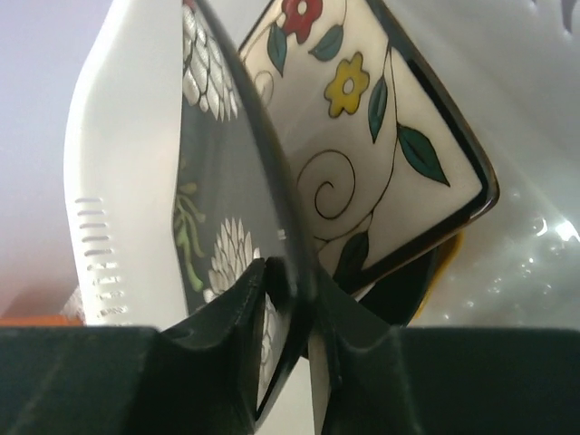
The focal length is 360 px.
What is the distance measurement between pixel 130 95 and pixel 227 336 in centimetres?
27.6

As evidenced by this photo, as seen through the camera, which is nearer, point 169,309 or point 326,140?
point 326,140

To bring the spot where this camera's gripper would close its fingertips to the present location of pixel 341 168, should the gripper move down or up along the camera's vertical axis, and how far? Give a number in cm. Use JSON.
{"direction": "up", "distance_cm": 4.6}

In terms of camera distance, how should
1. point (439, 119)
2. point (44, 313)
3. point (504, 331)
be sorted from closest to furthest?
point (504, 331)
point (439, 119)
point (44, 313)

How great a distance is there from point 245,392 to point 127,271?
19.1cm

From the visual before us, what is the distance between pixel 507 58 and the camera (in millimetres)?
200

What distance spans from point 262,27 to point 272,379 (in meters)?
0.23

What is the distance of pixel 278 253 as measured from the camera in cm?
12.3

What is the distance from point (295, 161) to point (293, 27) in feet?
0.30

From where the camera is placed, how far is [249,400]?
0.10 m

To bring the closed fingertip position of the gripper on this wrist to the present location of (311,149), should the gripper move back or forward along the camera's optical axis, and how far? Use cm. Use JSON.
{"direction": "forward", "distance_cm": 5.1}

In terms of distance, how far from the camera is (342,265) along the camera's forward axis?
0.17m

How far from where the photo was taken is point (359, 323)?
8.2 centimetres

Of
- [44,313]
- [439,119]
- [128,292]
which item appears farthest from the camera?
[44,313]

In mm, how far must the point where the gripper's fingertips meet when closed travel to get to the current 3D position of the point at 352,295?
34

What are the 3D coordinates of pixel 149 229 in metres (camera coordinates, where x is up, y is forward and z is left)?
(-0.007, 0.283, 0.112)

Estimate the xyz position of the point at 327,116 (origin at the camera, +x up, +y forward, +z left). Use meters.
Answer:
(0.057, 0.195, -0.020)

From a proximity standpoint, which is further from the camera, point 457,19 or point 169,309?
point 169,309

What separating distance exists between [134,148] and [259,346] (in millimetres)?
243

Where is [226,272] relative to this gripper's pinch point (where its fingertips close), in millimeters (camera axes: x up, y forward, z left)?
(-8, 39, 33)

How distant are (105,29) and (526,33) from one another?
27.0cm

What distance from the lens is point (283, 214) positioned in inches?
4.75

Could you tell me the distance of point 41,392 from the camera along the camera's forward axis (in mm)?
31

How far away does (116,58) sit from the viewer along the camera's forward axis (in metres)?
0.27

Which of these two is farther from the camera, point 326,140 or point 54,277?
point 54,277

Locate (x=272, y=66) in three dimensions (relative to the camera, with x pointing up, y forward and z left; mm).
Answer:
(104, 238, 12)

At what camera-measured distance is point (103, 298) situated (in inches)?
9.48
